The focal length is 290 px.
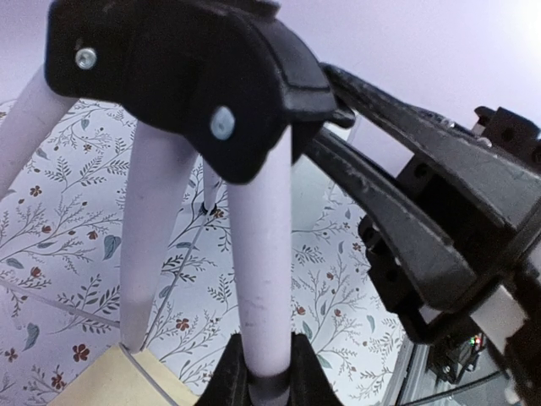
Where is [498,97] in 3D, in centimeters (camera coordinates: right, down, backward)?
(43.4, -19.2, -40.1)

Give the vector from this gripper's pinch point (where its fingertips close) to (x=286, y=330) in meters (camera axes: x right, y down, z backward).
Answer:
(0.004, -0.019, 0.027)

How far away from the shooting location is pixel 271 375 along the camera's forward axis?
7.0cm

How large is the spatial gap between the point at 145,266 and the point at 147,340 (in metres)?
0.180

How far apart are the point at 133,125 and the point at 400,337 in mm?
532

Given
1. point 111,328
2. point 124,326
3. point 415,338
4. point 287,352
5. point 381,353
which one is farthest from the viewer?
point 381,353

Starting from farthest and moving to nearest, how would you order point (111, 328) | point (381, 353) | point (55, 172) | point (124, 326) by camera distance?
1. point (381, 353)
2. point (55, 172)
3. point (111, 328)
4. point (124, 326)

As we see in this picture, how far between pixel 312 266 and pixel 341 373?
151 mm

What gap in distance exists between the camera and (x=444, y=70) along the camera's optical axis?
444 mm

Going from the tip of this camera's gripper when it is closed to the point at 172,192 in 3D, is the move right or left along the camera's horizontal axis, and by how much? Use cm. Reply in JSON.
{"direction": "left", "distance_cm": 2.8}

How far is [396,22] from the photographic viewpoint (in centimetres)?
45.7

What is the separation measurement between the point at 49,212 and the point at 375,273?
1.082ft

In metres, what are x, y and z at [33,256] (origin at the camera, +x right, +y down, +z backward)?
(-0.240, 0.058, -0.223)

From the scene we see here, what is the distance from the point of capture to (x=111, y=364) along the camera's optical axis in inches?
7.82

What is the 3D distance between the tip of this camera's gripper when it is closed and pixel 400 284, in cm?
6.7

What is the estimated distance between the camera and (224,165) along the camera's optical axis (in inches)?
2.00

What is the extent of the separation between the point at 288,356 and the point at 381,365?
0.328 m

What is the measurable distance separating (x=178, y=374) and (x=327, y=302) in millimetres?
209

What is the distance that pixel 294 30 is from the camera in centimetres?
58.2

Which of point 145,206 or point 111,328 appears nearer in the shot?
point 145,206

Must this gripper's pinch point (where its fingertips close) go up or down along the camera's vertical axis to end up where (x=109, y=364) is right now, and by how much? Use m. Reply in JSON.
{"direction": "down", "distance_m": 0.093}

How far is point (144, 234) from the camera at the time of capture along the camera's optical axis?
0.286 ft

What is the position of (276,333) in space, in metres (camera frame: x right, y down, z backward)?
(0.002, 0.033, -0.065)

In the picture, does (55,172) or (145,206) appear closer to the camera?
(145,206)

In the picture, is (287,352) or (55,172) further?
(55,172)

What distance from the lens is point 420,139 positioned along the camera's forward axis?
66 millimetres

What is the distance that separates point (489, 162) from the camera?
0.063 metres
